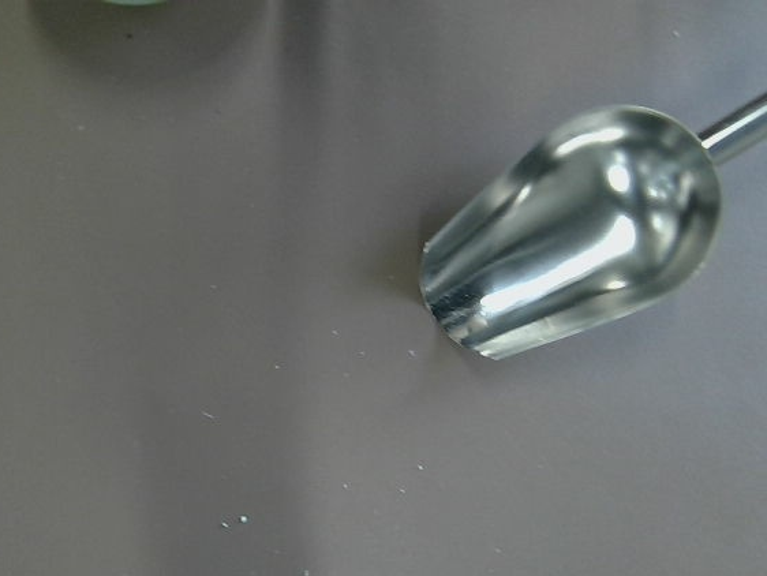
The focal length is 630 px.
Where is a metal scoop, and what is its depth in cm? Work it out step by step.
Position in the image: (601, 221)
Endpoints: (549, 135), (665, 294)
Size in pixels = √((665 − 549)² + (294 − 135)²) = 197 px
True size ≈ 9.9 cm
Depth = focal length × true size / size in pixels = 630 × 9.9 / 197 = 31.7 cm
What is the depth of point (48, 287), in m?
0.355
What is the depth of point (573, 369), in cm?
34.4
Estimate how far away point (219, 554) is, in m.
0.352
